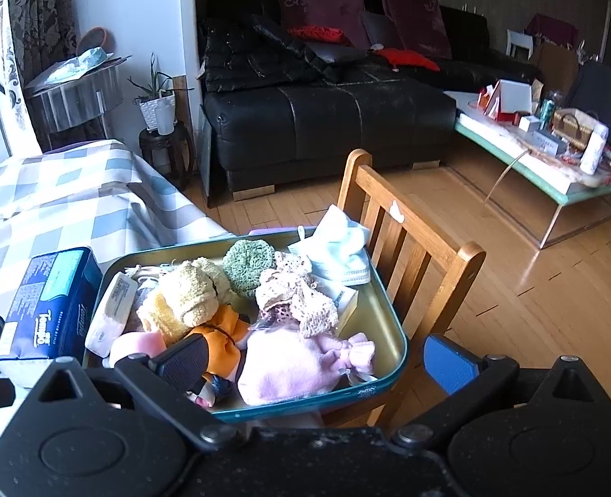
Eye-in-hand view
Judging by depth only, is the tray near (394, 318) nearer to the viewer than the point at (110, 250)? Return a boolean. true
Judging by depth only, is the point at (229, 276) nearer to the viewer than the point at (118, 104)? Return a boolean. true
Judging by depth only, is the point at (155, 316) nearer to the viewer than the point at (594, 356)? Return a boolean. true
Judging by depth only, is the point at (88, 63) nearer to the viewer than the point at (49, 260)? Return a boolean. false
